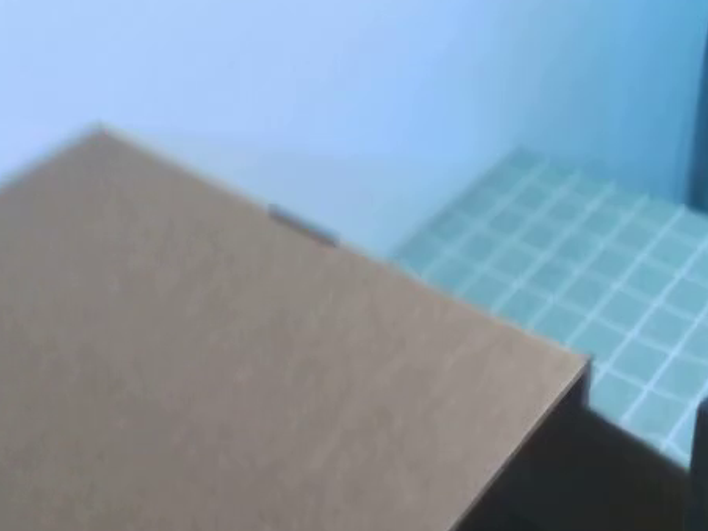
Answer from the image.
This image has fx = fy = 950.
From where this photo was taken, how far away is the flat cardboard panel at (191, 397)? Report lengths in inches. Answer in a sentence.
The camera sees the flat cardboard panel at (191, 397) at a depth of 18.1 in.
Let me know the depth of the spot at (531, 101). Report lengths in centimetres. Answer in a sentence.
The camera is separated from the spot at (531, 101) by 100.8 cm.
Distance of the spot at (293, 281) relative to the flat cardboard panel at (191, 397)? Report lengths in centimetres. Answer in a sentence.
The distance of the flat cardboard panel at (191, 397) from the spot at (293, 281) is about 8.6 cm.
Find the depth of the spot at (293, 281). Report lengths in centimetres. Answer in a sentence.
The camera sees the spot at (293, 281) at a depth of 50.8 cm.
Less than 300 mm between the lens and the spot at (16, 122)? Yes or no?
no
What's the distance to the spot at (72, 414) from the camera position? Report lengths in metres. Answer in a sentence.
Relative to the camera, the spot at (72, 414) sits at a depth of 0.458 m.
